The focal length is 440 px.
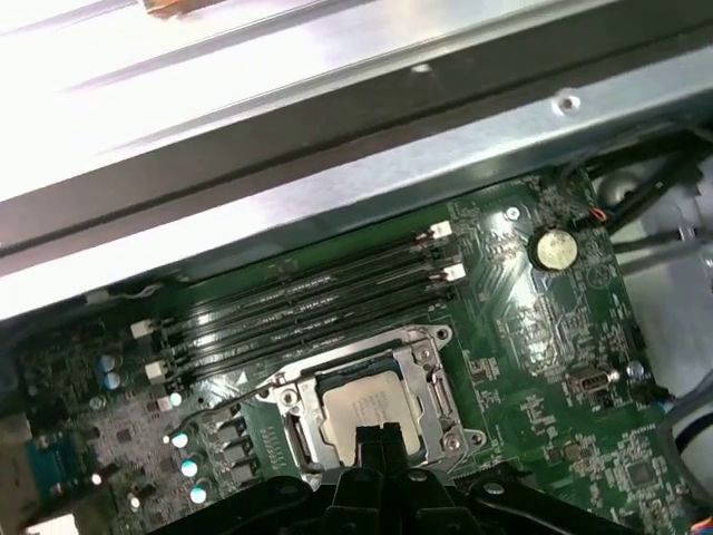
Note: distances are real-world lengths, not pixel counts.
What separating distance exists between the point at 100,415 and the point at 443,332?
0.178m

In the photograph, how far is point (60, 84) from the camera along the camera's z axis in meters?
0.244

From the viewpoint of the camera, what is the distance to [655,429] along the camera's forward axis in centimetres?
22.3

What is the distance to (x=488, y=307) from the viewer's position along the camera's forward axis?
222 millimetres

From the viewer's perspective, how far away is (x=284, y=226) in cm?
7.5

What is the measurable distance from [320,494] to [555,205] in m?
0.182

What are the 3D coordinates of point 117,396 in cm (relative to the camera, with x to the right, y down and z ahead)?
(-11.9, 6.3, 22.1)

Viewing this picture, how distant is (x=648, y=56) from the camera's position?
7.2 cm

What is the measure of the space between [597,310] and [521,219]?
60mm

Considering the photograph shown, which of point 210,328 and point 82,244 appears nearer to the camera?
point 82,244

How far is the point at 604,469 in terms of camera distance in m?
0.223

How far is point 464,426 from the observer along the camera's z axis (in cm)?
22.2

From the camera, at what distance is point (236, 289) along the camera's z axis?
0.723 feet

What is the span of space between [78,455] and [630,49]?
270 millimetres

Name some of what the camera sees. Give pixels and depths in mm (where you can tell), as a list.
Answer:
- cpu cover [437, 389]: 215 mm
- case wall [333, 213]
- round coin battery [553, 249]: 216 mm

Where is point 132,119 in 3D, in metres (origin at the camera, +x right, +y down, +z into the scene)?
(-0.125, -0.085, 0.246)

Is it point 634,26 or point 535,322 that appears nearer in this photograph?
point 634,26
